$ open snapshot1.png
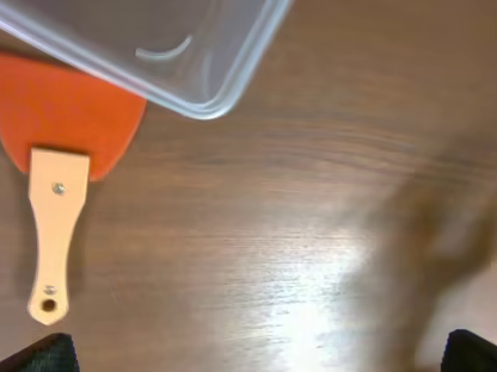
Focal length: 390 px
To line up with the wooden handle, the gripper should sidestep left.
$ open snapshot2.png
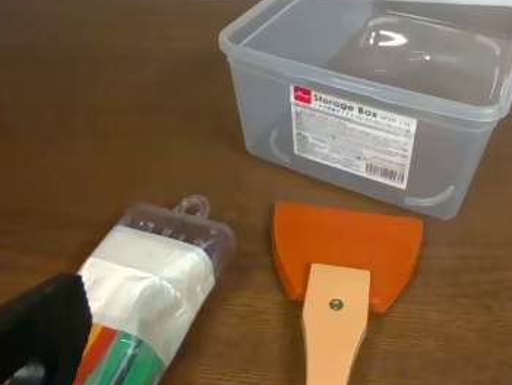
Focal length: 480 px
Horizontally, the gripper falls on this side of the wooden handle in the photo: left
